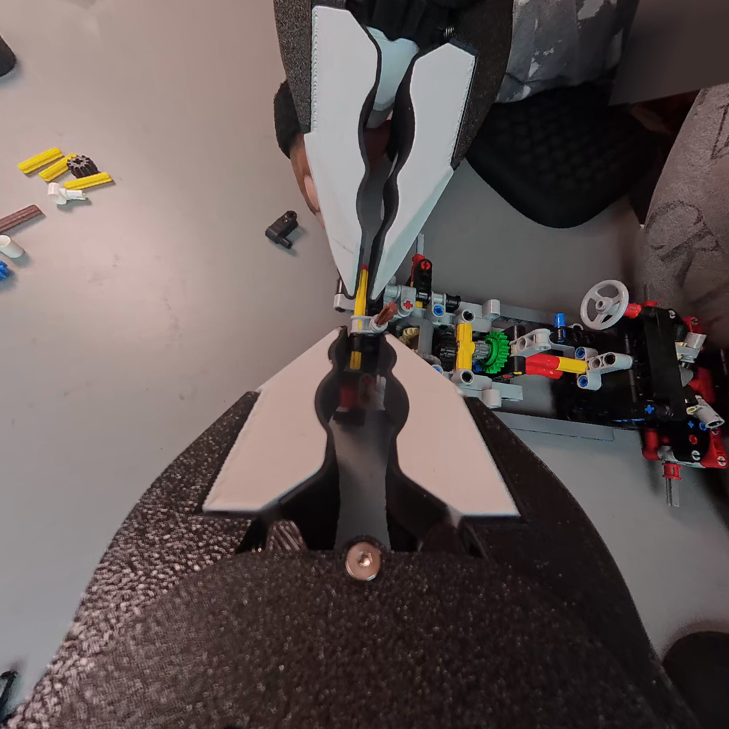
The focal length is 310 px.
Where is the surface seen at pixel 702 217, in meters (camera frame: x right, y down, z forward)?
(0.205, -0.089, 0.185)

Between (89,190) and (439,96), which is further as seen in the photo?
(89,190)

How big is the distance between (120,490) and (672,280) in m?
0.337

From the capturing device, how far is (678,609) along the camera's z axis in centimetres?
15.6

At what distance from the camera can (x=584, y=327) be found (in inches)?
8.16

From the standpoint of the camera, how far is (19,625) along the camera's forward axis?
0.113 metres

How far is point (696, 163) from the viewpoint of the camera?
0.189 metres

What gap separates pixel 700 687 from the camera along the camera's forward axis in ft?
0.444

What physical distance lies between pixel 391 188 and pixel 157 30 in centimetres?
27.4

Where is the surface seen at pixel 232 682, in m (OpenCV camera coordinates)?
(-0.017, 0.041, 0.040)

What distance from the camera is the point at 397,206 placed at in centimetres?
12.8

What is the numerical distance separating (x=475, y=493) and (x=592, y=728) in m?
0.034

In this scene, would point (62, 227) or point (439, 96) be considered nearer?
point (439, 96)

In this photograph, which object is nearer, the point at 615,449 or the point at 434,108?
the point at 434,108

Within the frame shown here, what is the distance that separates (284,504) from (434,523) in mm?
33

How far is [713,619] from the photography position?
15.7 cm

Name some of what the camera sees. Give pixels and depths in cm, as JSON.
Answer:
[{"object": "white steering wheel", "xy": [603, 303], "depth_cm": 15.1}, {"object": "green gear", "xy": [495, 351], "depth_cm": 15.4}, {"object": "long lego chassis", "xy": [655, 363], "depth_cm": 14.4}, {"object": "yellow axle", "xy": [361, 287], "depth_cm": 14.0}, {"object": "small grey connector", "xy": [365, 323], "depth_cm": 13.7}, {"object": "black connector", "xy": [282, 229], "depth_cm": 18.5}]

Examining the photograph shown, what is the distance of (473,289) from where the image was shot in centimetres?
20.5
